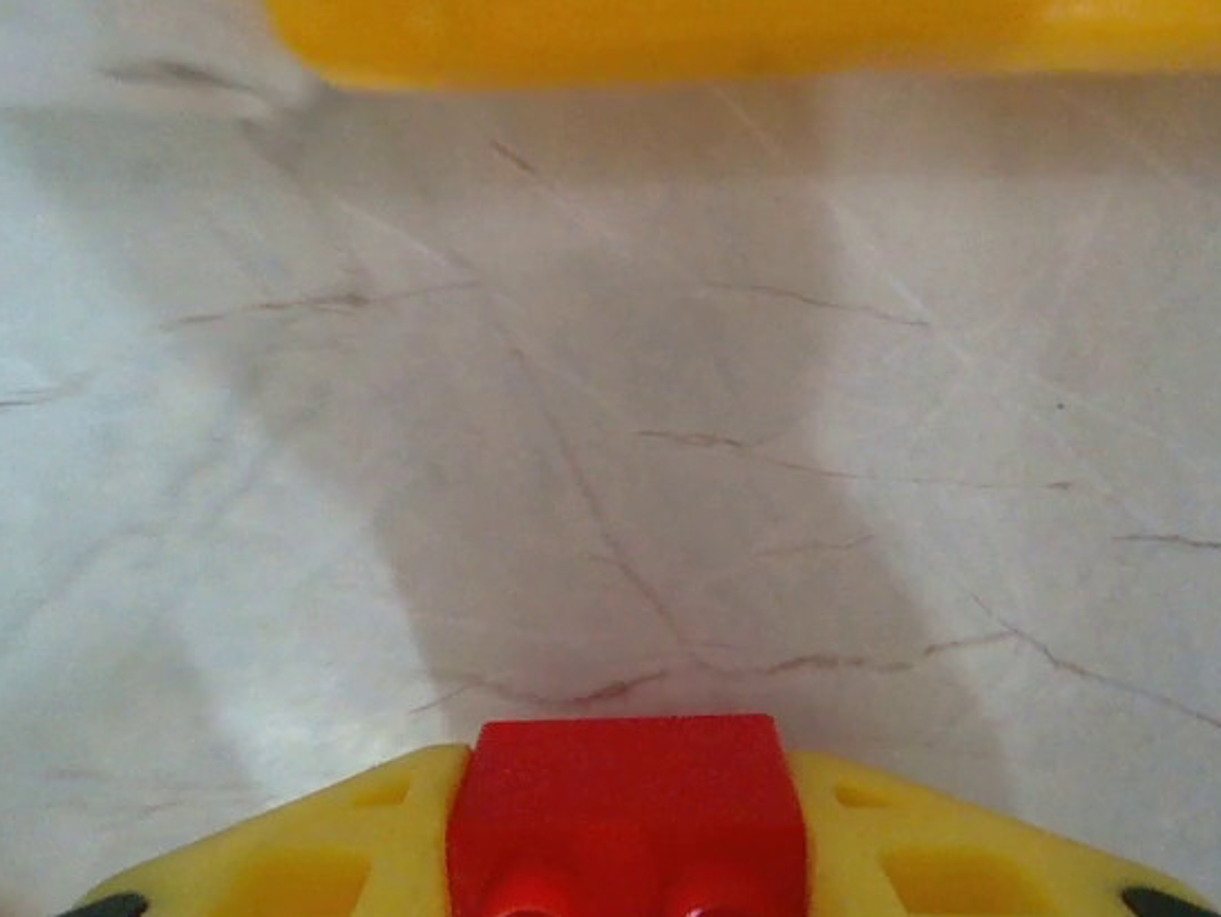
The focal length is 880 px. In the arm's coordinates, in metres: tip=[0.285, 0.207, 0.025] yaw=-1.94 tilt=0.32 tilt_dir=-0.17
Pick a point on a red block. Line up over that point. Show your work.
Red block: at (631, 851)
Going straight down, the gripper lands at: (627, 799)
Gap right in the image ≈ 0.001 m
Gap up in the image ≈ 0.005 m (measured in the arm's xy plane; from this camera angle, the point appears below the landing spot)
Image right, in the arm's axes = (cos(yaw), sin(yaw)) = (cos(-1.94), sin(-1.94)) = (-0.361, -0.933)
Image up, in the arm's axes = (-sin(yaw), cos(yaw)) = (0.933, -0.361)
Move = gap right × image right + gap up × image up = 0.001 × (-0.361, -0.933) + 0.005 × (0.933, -0.361) = (0.004, -0.003) m
Goal = tip + move = (0.285, 0.207) + (0.004, -0.003) = (0.289, 0.204) m
Length of the move = √(0.004² + (-0.003)²) = 0.005 m
Lined up before the move (within 0.02 m)? 0.005 < 0.02, so yes
